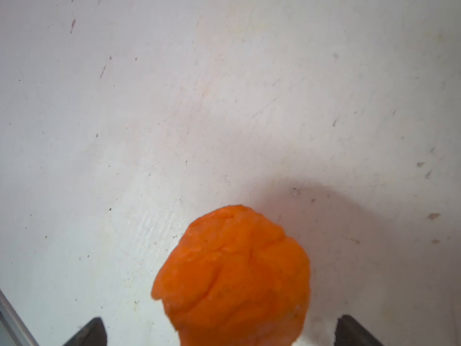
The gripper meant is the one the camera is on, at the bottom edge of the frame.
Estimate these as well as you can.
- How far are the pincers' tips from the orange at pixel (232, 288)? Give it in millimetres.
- About 23 millimetres
